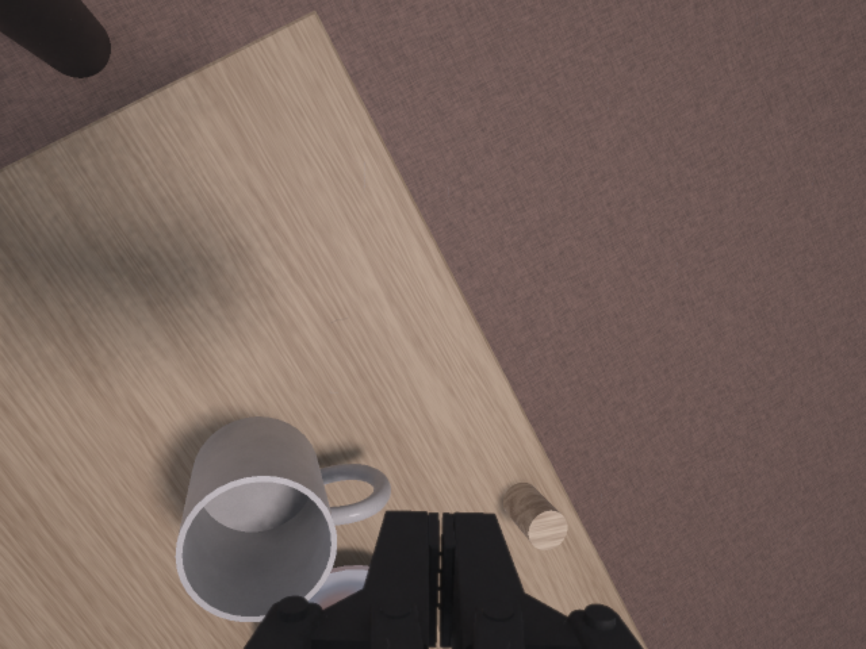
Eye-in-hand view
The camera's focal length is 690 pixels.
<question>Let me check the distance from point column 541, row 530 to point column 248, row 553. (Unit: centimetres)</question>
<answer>18.3 cm</answer>
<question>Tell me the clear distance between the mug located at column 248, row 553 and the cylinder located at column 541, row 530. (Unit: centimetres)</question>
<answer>10.0 cm</answer>
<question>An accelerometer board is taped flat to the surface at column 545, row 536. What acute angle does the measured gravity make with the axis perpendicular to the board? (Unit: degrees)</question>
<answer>0 deg</answer>
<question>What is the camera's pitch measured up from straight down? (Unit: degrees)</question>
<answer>18 deg</answer>
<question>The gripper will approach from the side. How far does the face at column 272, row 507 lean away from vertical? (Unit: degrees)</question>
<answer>90 deg</answer>
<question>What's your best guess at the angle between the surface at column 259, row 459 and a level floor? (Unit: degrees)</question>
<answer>90 deg</answer>
